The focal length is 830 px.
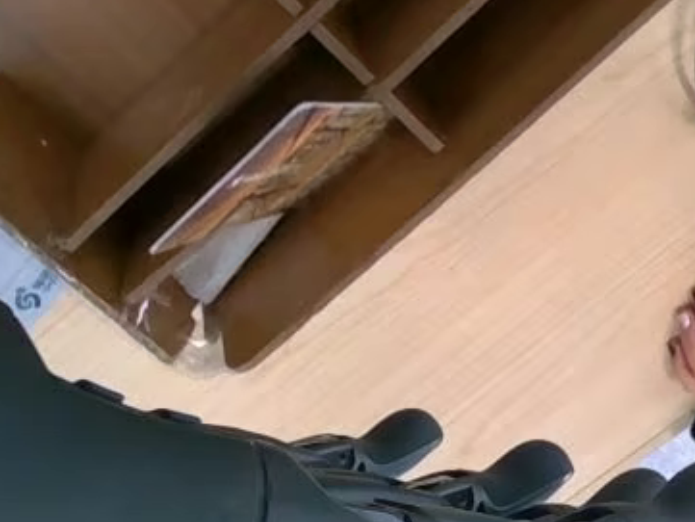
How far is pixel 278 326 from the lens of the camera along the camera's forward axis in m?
0.264

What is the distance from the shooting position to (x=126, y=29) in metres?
0.311

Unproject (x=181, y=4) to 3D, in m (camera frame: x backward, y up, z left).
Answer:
(-0.307, 0.089, 0.055)

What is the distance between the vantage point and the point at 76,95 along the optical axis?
1.052 feet

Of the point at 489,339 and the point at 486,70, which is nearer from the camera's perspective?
the point at 486,70

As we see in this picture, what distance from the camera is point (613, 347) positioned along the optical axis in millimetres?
520

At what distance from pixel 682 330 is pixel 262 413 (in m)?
0.271

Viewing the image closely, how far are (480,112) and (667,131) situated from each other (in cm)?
21.9

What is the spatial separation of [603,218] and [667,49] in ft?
0.333

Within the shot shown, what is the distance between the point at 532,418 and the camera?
54.9 cm

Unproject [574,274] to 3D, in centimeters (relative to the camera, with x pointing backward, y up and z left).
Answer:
(-47.1, -0.8, -13.3)

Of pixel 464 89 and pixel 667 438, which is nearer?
pixel 464 89

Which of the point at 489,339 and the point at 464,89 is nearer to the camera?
the point at 464,89

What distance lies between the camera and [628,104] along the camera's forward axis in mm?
406

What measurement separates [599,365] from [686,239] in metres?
0.106

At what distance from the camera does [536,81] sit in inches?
9.23

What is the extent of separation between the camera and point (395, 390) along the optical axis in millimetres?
504

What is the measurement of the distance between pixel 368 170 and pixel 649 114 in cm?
20.7

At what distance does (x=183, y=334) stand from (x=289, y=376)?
198mm

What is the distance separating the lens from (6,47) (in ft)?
1.010

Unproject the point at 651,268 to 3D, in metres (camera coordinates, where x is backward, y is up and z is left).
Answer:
(-0.481, -0.004, -0.185)
